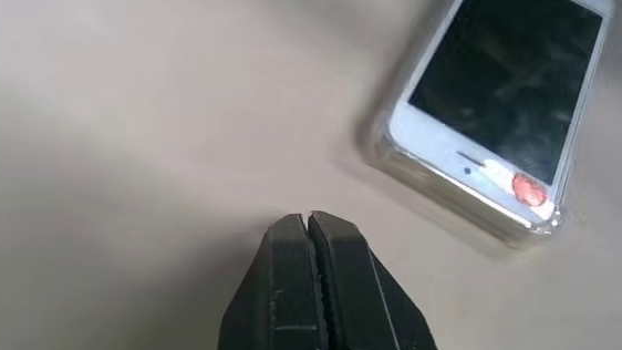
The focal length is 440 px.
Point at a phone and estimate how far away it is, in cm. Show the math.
Position in the image: (483, 121)
Edge pixels: (431, 37), (577, 129)
Apparent size = sqrt((577 - 431)^2 + (129 - 37)^2) = 173 px
True size: about 5.2 cm
Distance = focal length * true size / apparent size = 440 * 5.2 / 173 = 13.2 cm
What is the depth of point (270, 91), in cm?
12.6
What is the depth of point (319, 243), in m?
0.078
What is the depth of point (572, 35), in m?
0.149
